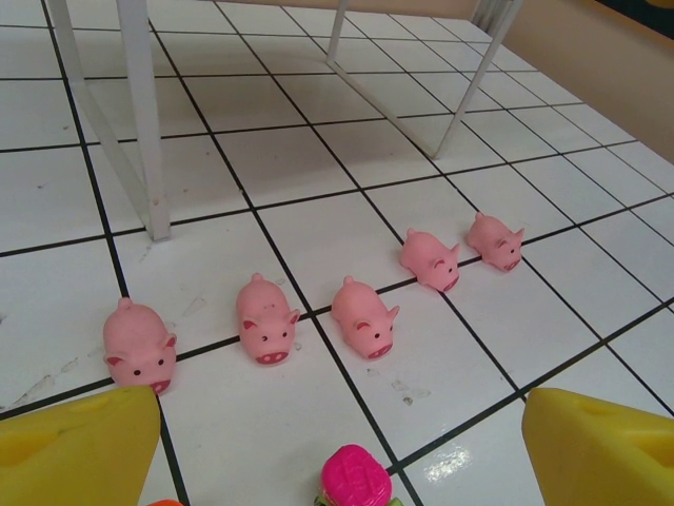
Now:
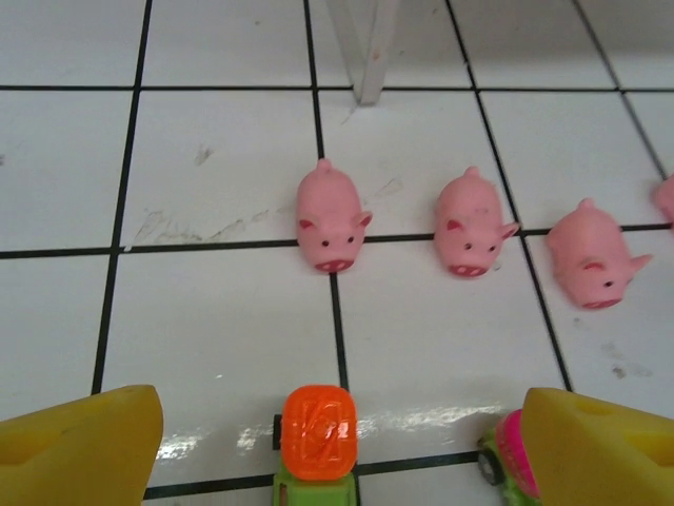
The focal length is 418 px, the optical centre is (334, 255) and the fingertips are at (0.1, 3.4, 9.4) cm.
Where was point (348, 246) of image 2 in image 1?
[159, 368]
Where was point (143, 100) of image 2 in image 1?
out of view
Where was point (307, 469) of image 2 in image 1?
out of view
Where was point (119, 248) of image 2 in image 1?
out of view
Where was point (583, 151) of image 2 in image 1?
[344, 239]
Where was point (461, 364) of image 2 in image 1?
[287, 438]
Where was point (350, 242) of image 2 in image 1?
[161, 365]
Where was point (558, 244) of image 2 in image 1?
[339, 315]
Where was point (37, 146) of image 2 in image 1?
out of view
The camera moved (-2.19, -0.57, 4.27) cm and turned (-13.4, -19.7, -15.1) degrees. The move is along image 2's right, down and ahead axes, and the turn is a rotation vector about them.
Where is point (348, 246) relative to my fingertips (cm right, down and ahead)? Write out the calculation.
Same point in image 1: (159, 368)
Lens distortion: small
Corrected for the turn = (159, 368) rotated by (13.4, 19.7, 15.1) degrees = (305, 237)
Shift in x = 305 - 348 = -43 px
Pixels from centre = 305 - 334 = -29 px
Depth = (focal length * move right - pixels from centre * move ahead) / shift = (418 * (-2.19) - (-29) * 4.27) / (-43) = (-915.42 - (-123.83)) / (-43) = -791.59 / (-43) = 18.4 cm
Right of the camera = (x - centre x) * depth / focal length = (348 - 334) * 18.4 / 418 = 0.6 cm
Down from the camera = (y - centre y) * depth / focal length = (246 - 255) * 18.4 / 418 = -0.4 cm
From the fingertips = (right, down, depth) - fingertips = (0.6, -0.4, 18.4) - (0.1, 3.4, 9.4) = (0.5, -3.8, 9.0) cm
Between the fingers? no
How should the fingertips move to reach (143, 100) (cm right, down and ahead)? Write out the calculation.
Same point in image 1: out of view, so can't triangulate
Estimated depth: about 22.8 cm
Right of the camera = (x - centre x) * depth / focal length = (143 - 334) * 22.8 / 418 = -10.4 cm
Down from the camera = (y - centre y) * depth / focal length = (100 - 255) * 22.8 / 418 = -8.5 cm
From the fingertips = (right, down, depth) - fingertips = (-10.4, -8.5, 22.8) - (0.1, 3.4, 9.4) = (-10.5, -11.9, 13.4) cm
Between the fingers? no
